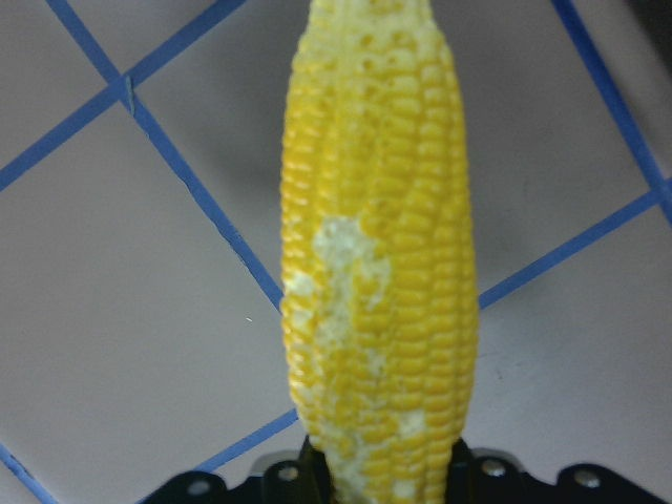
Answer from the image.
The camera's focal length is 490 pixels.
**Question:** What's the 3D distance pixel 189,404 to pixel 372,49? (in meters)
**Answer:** 0.303

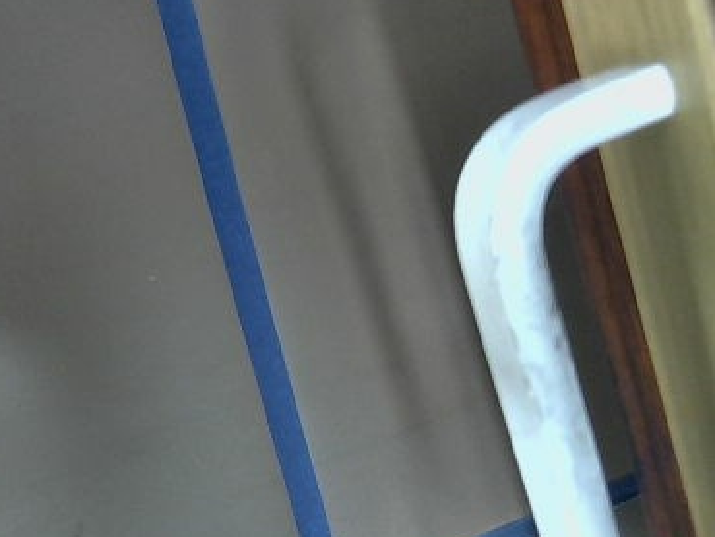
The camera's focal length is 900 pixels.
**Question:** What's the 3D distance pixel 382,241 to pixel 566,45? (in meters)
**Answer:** 0.105

